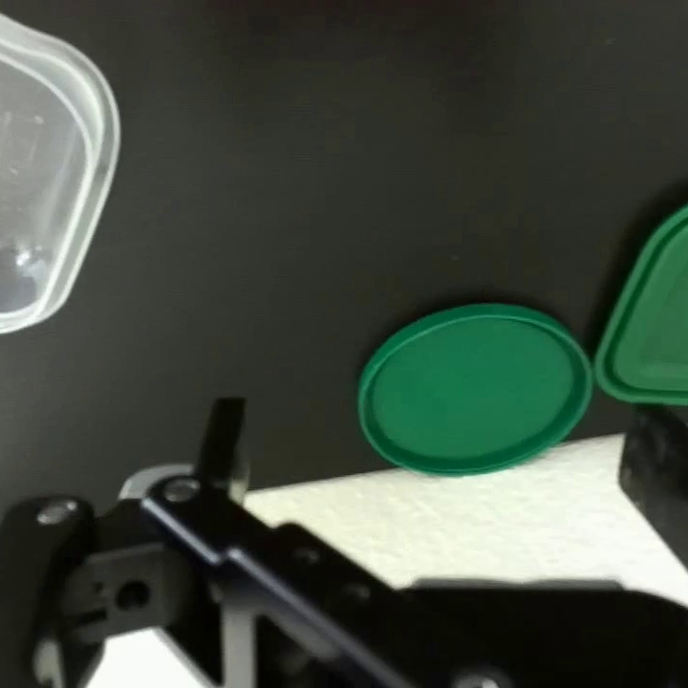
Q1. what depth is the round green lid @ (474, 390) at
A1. 27.1 cm

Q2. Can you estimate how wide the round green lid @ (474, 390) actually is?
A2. 8.7 cm

